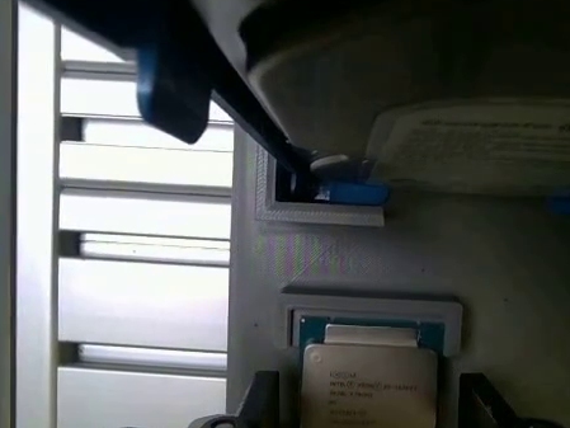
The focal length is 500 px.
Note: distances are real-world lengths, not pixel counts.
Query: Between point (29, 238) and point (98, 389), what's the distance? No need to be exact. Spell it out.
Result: Fifty-eight millimetres.
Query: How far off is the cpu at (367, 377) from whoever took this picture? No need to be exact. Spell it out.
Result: One hundred forty-seven millimetres.
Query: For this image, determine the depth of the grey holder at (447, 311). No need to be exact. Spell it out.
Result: One hundred forty-seven millimetres.
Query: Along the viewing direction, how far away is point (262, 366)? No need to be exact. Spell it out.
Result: One hundred sixty-four millimetres.
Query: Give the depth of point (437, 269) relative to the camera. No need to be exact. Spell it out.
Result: One hundred fifty-eight millimetres.
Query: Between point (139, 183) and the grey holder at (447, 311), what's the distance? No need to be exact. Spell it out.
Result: One hundred ten millimetres.
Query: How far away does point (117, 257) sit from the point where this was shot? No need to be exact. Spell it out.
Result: One hundred seventy-nine millimetres.
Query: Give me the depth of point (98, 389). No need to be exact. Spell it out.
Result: One hundred seventy-nine millimetres.
